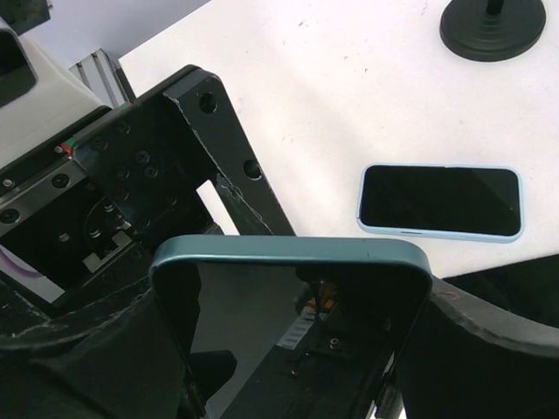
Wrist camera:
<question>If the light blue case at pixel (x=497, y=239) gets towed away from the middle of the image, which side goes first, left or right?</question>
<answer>right</answer>
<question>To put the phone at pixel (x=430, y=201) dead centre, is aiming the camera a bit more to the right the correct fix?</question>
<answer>yes</answer>
